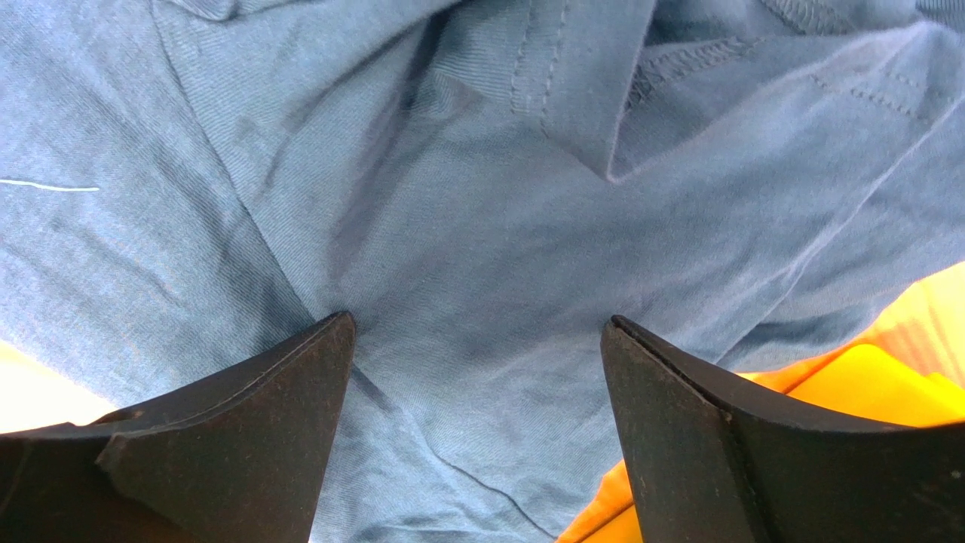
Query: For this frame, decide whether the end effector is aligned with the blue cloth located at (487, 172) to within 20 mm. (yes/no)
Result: No
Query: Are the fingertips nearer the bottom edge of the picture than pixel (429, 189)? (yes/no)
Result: Yes
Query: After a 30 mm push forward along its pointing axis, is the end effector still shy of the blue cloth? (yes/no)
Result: No
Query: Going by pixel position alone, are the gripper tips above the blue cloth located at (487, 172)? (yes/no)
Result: No
